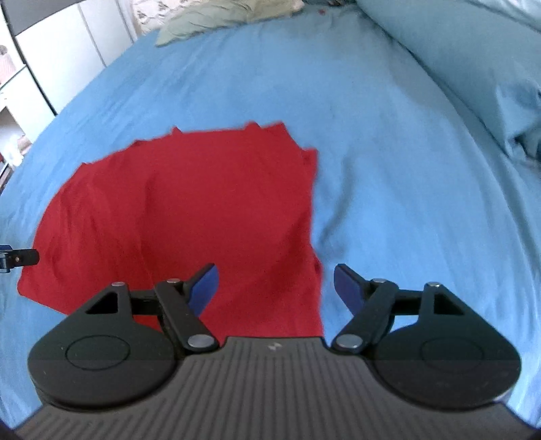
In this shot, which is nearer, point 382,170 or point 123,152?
point 382,170

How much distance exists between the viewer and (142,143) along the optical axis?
34.6 cm

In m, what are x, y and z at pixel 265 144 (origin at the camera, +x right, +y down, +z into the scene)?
(-0.013, -0.083, 0.289)

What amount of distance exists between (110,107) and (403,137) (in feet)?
2.13

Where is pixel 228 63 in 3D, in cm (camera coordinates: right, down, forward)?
(-11.2, -35.8, 50.8)

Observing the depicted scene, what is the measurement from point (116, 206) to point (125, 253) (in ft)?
0.26

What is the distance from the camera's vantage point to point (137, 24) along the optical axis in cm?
100.9

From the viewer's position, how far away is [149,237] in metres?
0.23

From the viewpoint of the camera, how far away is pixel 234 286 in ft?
0.61

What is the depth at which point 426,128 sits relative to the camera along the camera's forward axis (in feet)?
0.88

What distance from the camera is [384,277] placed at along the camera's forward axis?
0.18 m

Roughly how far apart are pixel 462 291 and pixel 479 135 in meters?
0.23

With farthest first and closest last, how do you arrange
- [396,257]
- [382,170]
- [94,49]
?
[94,49] > [382,170] > [396,257]

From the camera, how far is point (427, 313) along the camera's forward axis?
0.214 feet

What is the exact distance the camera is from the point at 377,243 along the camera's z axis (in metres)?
0.20

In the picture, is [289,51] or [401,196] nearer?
[401,196]

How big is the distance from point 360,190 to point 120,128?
44.5 centimetres

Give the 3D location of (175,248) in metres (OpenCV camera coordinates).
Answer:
(-0.093, 0.031, 0.217)

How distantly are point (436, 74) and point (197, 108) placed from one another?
1.419ft

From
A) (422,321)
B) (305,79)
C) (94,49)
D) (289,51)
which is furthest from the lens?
(94,49)

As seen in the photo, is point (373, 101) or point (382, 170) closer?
point (382, 170)

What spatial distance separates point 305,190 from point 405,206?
0.10 metres

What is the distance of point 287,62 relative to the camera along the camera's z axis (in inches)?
18.09
